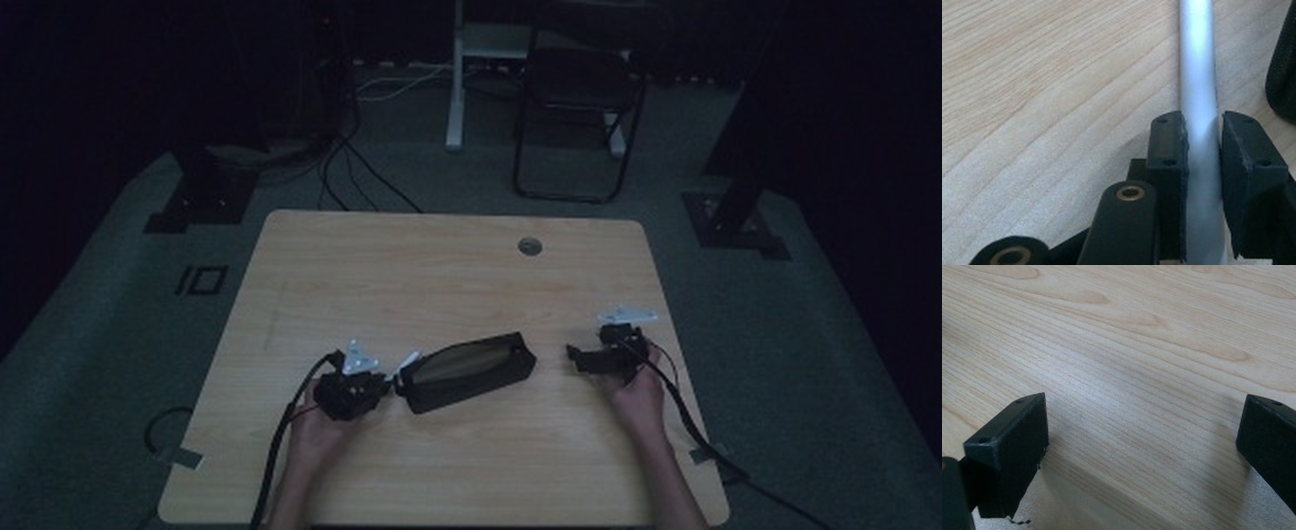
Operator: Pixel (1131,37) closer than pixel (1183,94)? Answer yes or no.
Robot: No
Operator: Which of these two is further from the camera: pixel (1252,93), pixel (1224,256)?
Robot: Given pixel (1252,93) and pixel (1224,256), the farther one from the lens is pixel (1252,93).
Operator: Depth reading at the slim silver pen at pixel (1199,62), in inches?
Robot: From where the picture was taken, the slim silver pen at pixel (1199,62) is about 4.0 in away.
